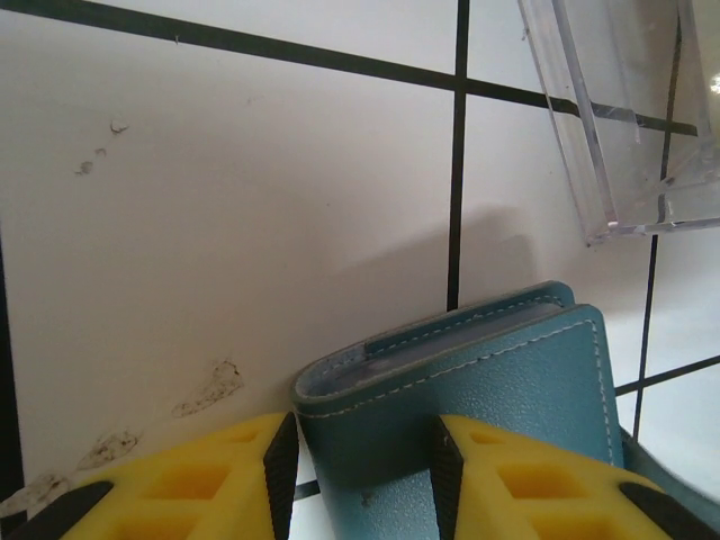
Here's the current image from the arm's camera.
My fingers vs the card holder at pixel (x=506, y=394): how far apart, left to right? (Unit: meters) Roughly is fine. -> Right by 0.03 meters.
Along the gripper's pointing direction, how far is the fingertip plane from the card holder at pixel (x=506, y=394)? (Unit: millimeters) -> 7 millimeters.
